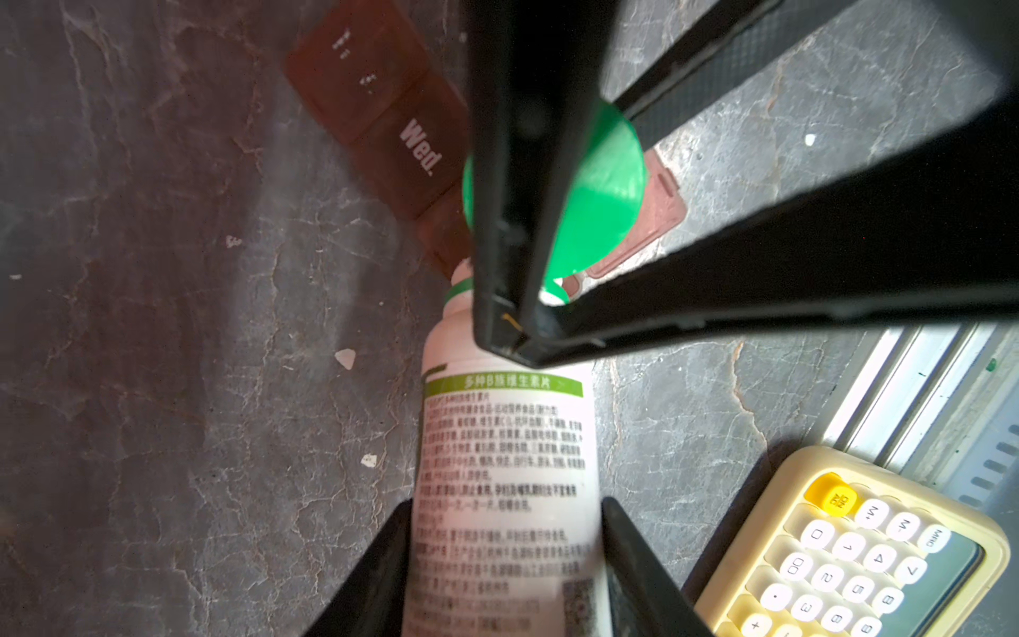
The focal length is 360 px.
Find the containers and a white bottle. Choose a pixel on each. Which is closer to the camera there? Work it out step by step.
Containers: pixel (386, 115), depth ~ 11.5 cm
White bottle: pixel (504, 468), depth ~ 7.5 cm
Compare the depths: 7.5 < 11.5
Closer to the camera: white bottle
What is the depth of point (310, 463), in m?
0.17
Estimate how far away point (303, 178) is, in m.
0.14
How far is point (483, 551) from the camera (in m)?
0.07
